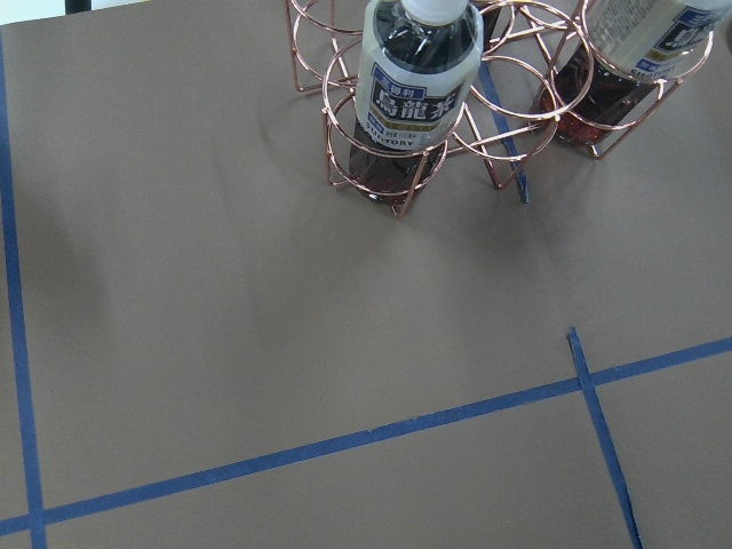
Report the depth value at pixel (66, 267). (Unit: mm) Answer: Roughly 401 mm.
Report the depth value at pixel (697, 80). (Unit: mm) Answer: Roughly 465 mm.
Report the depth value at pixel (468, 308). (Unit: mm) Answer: Roughly 408 mm.
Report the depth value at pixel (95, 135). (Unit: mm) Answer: Roughly 427 mm.
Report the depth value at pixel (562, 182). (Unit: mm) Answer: Roughly 436 mm.
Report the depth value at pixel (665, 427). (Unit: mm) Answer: Roughly 393 mm.
